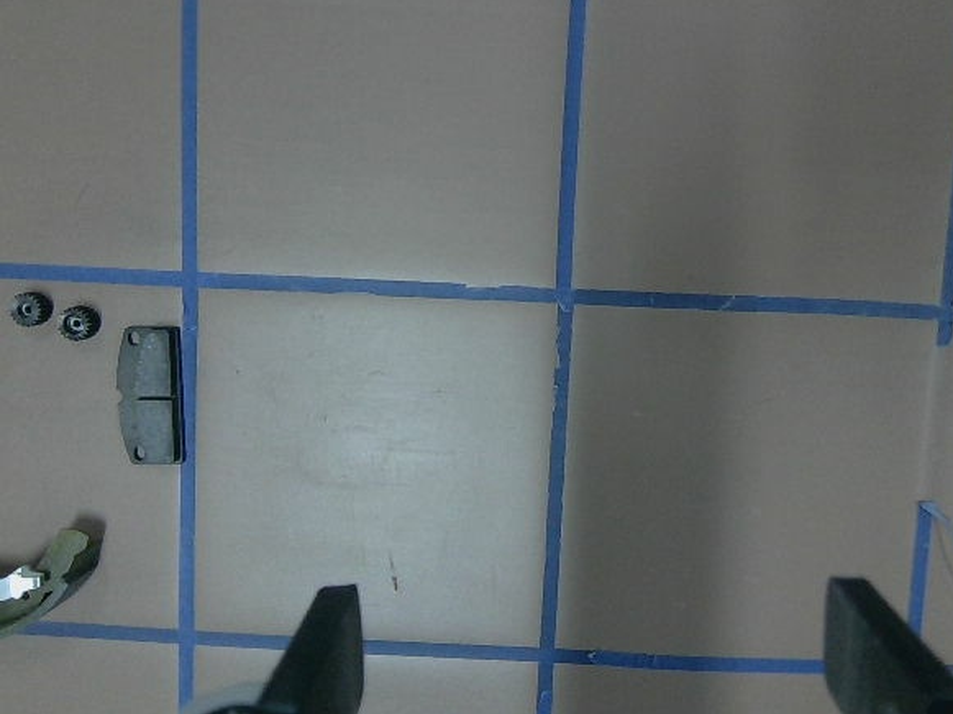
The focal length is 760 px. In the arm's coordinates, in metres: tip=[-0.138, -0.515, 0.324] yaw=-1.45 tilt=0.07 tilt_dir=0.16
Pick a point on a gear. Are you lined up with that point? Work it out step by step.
Gear: pixel (77, 322)
Spot straight below the gripper: (554, 392)
Gap right in the image ≈ -0.305 m
Gap up in the image ≈ 0.051 m
Image right, in the arm's axes = (cos(yaw), sin(yaw)) = (cos(-1.45), sin(-1.45)) = (0.121, -0.993)
Image up, in the arm's axes = (-sin(yaw), cos(yaw)) = (0.993, 0.121)
Move = gap right × image right + gap up × image up = -0.305 × (0.121, -0.993) + 0.051 × (0.993, 0.121) = (0.014, 0.309) m
New position = tip + move = (-0.138, -0.515) + (0.014, 0.309) = (-0.124, -0.206) m
Length of the move = √(0.014² + 0.309²) = 0.309 m
Lined up (within 0.02 m)? 0.309 ≥ 0.02, so no
